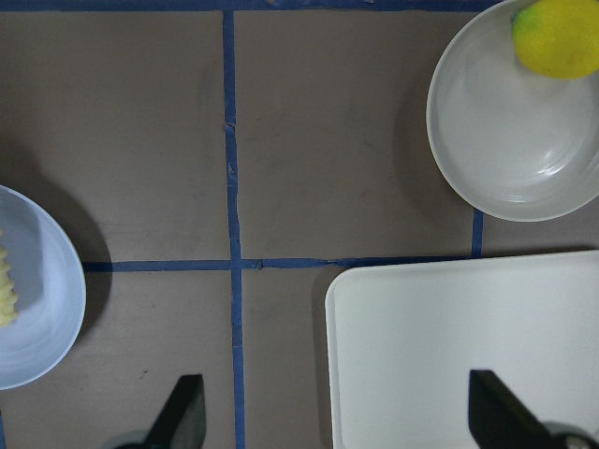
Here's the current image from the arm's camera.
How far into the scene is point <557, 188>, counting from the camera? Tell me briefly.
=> 42.0 cm from the camera.
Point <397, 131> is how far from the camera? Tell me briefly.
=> Looks like 41.3 cm.
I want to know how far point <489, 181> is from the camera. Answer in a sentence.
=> The depth is 41.9 cm.
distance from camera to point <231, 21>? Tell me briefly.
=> Roughly 39.3 cm.
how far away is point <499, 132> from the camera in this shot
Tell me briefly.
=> Roughly 41.3 cm.
